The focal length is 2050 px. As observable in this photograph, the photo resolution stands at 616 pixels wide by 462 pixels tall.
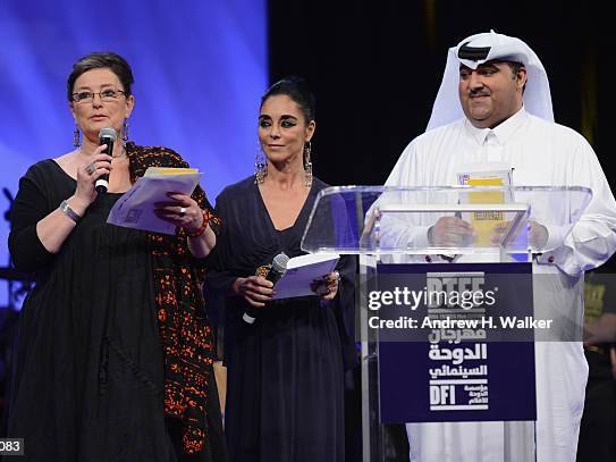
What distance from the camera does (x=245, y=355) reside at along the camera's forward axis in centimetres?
738

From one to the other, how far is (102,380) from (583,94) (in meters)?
5.92

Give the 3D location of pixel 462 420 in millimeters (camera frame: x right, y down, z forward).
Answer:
(373, 458, 4976)

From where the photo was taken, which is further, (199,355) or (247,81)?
(247,81)

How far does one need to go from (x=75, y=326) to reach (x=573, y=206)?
5.32 feet

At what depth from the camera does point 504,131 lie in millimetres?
7162

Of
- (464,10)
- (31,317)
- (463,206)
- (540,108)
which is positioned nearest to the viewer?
(463,206)

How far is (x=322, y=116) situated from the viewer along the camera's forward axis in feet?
37.4

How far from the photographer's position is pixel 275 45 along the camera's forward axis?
11929 mm

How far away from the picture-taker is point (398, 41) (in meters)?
11.5

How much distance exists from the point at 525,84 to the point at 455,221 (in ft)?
8.57

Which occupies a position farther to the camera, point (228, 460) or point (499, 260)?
point (228, 460)

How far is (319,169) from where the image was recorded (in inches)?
447

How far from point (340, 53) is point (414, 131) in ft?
1.96

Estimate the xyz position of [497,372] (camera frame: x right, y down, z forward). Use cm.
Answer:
(46, 35, 501)

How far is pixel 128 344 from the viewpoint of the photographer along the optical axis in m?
5.95

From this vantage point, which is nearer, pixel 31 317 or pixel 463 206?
pixel 463 206

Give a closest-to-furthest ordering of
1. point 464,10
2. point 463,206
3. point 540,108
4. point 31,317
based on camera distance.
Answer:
point 463,206, point 31,317, point 540,108, point 464,10

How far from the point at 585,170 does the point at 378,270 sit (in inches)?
82.6

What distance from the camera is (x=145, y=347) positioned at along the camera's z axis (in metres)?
5.98

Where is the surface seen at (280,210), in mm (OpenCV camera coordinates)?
(-101, -76, 7613)

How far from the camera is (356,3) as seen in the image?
11.5 metres

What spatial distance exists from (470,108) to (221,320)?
1.30 m
